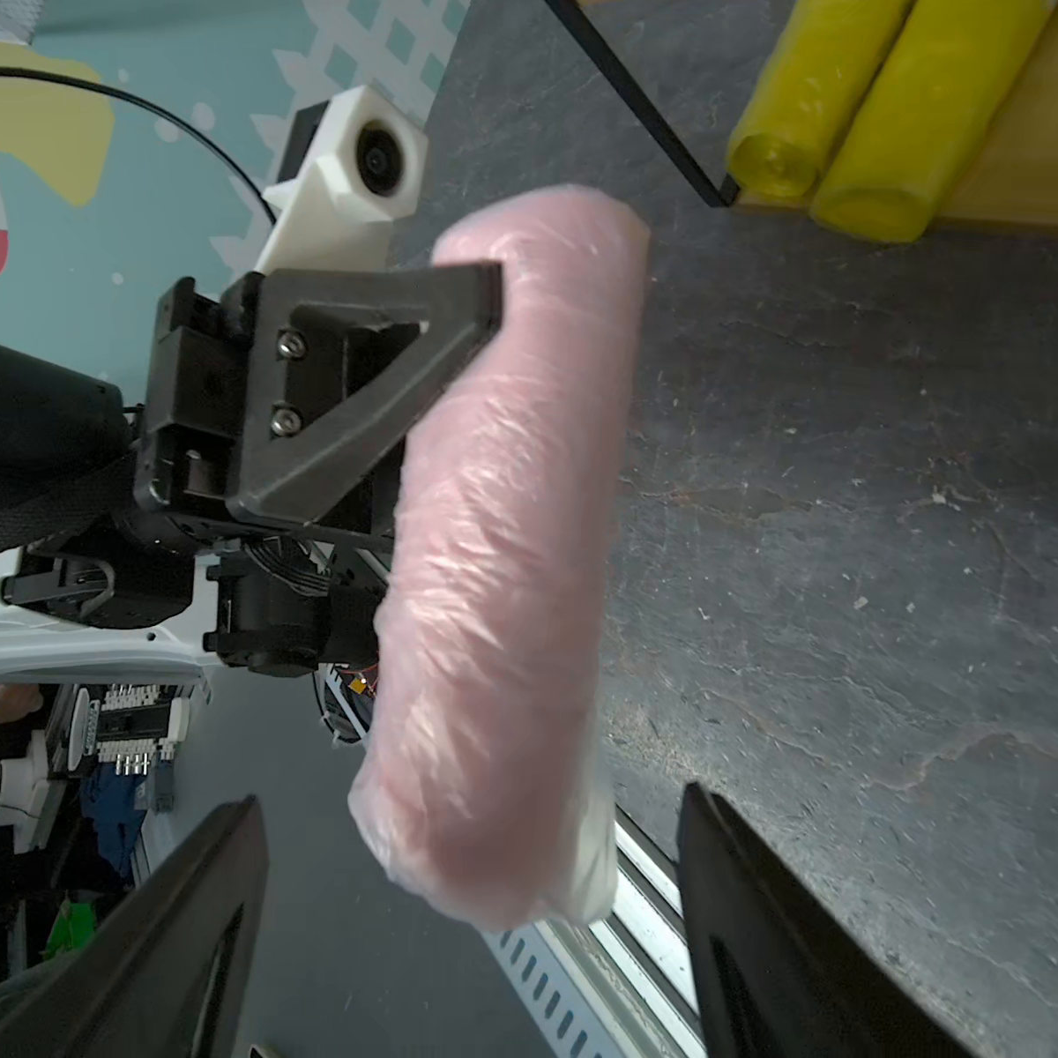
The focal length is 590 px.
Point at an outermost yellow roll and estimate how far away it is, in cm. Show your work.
Pixel: (965, 41)
Endpoints: (877, 79), (984, 136)
Size in pixels = sqrt((984 - 877)^2 + (136 - 79)^2) = 121 px
Physical size: about 5.1 cm
Depth = focal length * physical size / size in pixels = 590 * 5.1 / 121 = 24.9 cm
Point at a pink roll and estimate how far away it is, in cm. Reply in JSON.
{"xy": [484, 806], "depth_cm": 10.9}
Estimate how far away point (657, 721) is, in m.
0.341
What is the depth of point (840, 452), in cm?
30.0
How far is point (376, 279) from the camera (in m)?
0.152
